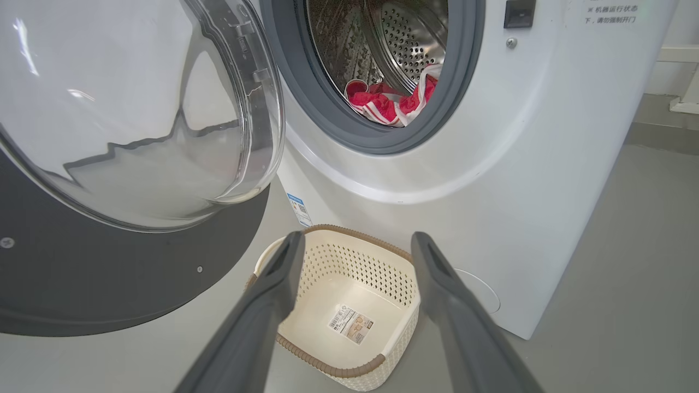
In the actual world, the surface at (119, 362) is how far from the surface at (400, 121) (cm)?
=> 72.5 centimeters.
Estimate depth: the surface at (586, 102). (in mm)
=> 193 millimeters.
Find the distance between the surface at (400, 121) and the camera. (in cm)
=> 43.1 centimeters.
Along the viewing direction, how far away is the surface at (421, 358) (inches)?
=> 16.7 inches.
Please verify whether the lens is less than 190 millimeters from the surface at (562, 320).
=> No.
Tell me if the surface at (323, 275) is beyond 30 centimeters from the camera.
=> Yes.
